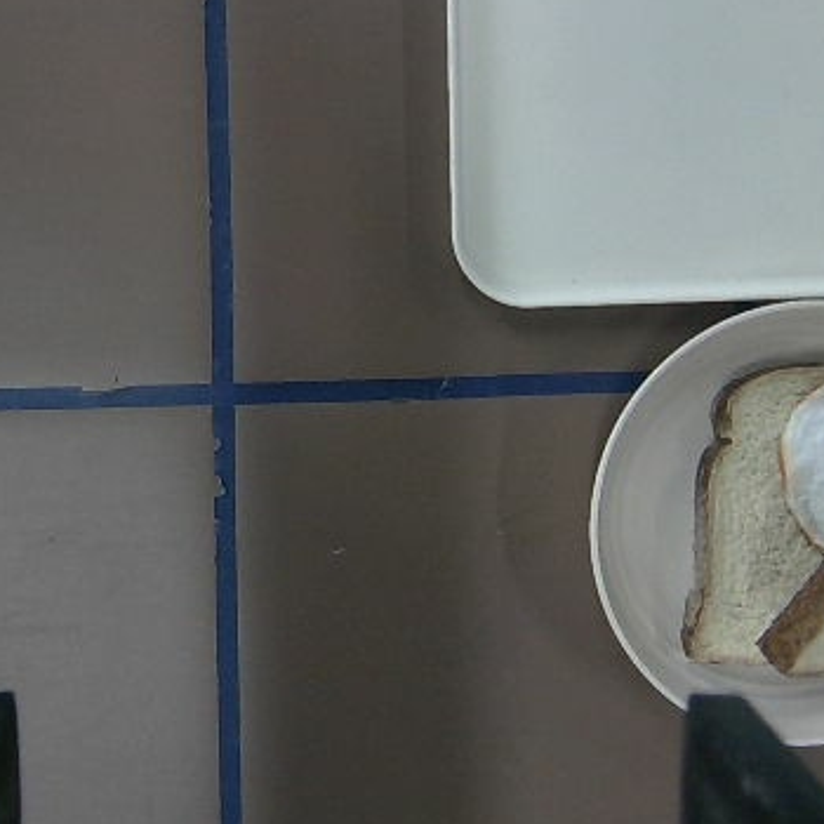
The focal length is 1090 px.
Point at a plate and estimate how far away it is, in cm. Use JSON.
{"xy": [662, 432], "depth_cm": 49.8}
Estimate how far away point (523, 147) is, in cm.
49.4
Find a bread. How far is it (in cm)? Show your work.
Pixel: (756, 554)
Edges: (745, 663), (773, 370)
Apparent span = sqrt((773 - 745)^2 + (663 - 370)^2) = 294 px
Actual span: about 13.1 cm
Depth = focal length * actual span / apparent span = 1090 * 13.1 / 294 = 48.6 cm
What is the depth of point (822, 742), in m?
0.484
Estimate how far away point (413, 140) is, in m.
0.493
